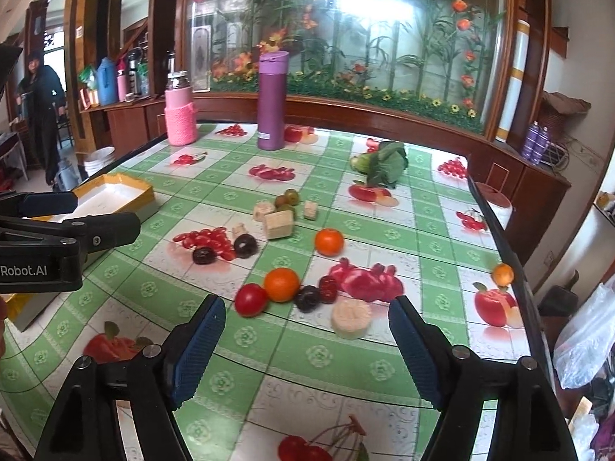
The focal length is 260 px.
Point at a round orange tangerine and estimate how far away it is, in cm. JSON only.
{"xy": [280, 284], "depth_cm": 24.0}
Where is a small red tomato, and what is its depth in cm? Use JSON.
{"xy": [251, 299], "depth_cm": 22.6}
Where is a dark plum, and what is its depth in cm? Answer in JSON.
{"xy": [307, 298], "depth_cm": 24.0}
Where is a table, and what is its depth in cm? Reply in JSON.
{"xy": [350, 375], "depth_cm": 19.6}
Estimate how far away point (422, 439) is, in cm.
14.2
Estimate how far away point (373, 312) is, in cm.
25.1
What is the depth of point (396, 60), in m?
1.072
